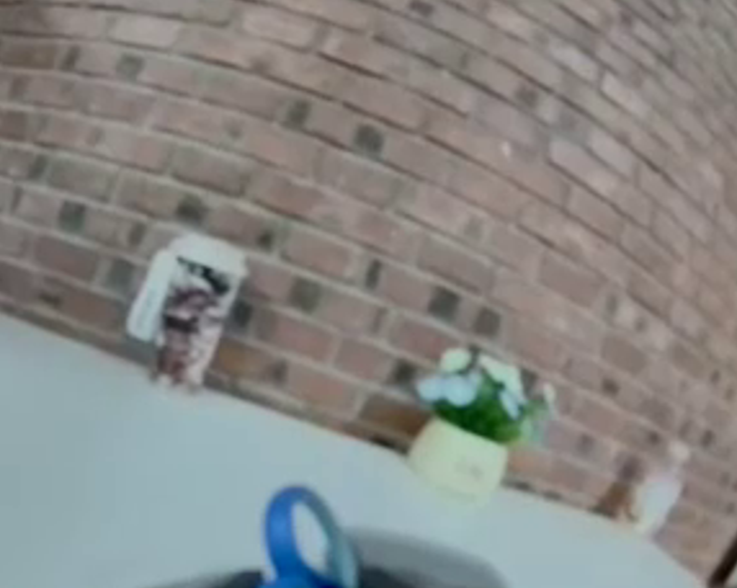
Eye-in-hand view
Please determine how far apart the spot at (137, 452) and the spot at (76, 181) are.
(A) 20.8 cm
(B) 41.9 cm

(B) 41.9 cm

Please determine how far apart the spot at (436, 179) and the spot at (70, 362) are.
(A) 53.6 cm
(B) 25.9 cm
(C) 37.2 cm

(A) 53.6 cm

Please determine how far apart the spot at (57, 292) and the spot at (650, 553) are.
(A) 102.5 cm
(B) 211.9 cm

(A) 102.5 cm

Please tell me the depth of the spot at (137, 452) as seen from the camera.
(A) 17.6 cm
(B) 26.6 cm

(B) 26.6 cm

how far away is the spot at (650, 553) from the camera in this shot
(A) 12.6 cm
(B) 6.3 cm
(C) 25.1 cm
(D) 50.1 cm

(D) 50.1 cm

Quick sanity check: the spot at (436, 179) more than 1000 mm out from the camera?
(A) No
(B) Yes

(A) No

